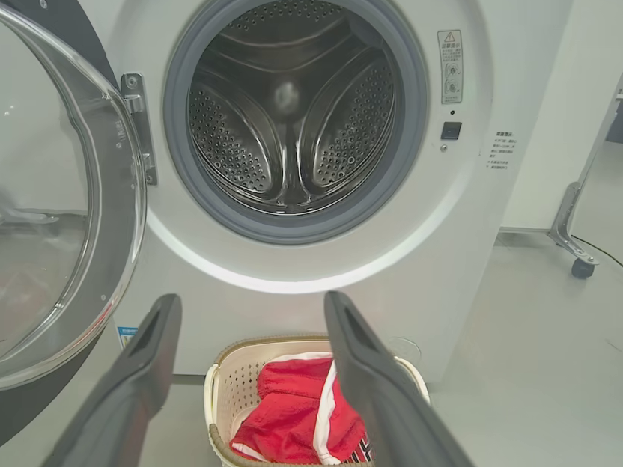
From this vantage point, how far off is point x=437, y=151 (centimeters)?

43.8 cm

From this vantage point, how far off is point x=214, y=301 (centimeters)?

48.0 cm

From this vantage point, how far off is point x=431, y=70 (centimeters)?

39.6 cm

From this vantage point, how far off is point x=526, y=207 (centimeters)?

113.3 cm

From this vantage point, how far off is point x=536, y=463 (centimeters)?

61.1 cm

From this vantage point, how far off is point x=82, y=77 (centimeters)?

23.4 cm

